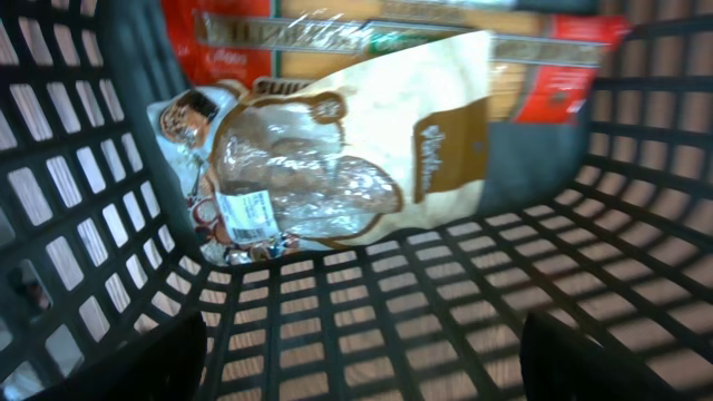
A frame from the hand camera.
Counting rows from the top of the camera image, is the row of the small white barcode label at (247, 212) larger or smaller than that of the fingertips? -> Smaller.
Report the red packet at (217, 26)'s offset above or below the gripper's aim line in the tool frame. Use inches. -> 2.8 in up.
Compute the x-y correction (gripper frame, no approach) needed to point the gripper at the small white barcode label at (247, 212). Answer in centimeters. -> 7.9 cm to the left and 5.0 cm down.
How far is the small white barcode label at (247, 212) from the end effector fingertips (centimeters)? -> ~18.6 cm.
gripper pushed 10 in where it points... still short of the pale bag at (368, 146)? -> No.
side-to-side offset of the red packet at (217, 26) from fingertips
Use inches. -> 3.3 in to the left.
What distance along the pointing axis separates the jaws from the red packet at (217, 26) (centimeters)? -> ~16.6 cm.
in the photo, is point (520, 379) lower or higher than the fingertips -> Lower.
